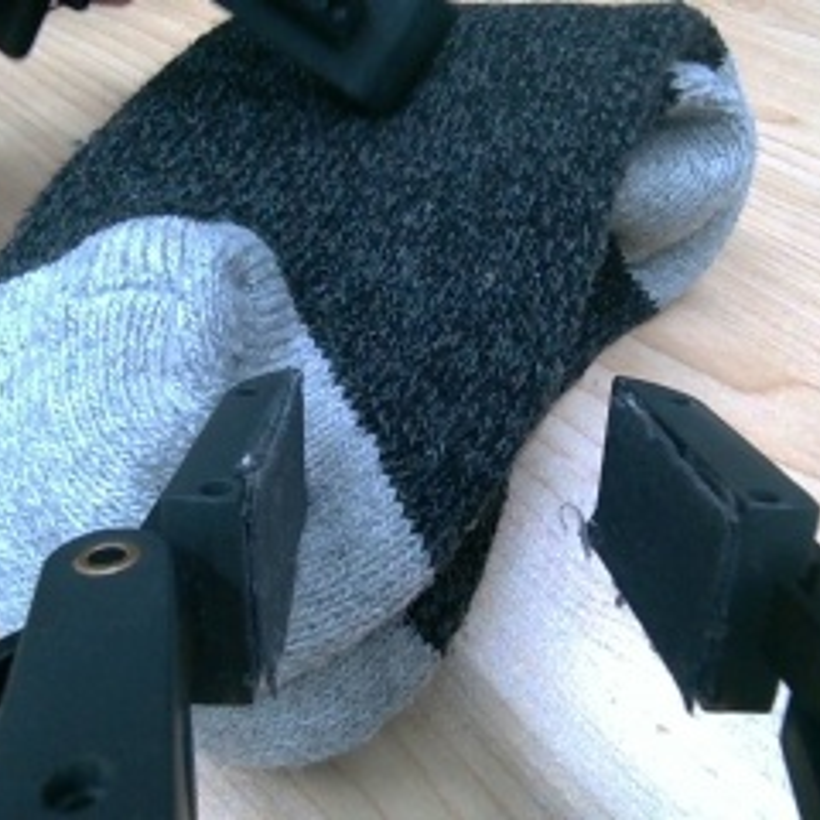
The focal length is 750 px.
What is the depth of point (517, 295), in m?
0.136
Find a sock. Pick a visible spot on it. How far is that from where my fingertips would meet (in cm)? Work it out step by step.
Where the fingertips would meet: pixel (453, 452), depth ~ 11.2 cm
Sock: pixel (418, 254), depth ~ 13.9 cm
Ahead = object depth - fingertip depth = 13.9 - 11.2 = 2.7 cm
Right of the fingertips ~ -0.4 cm
Down from the fingertips ~ -3.5 cm
Distance = sqrt(ahead**2 + right**2 + down**2) = sqrt(2.7**2 + (-0.4)**2 + (-3.5)**2) = 4.4 cm
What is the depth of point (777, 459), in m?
0.163
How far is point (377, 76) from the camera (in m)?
0.146
